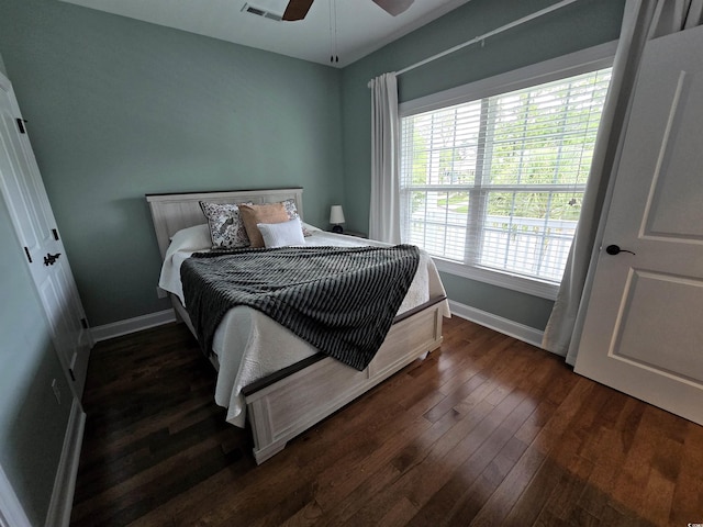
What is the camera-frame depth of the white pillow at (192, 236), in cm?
251.8
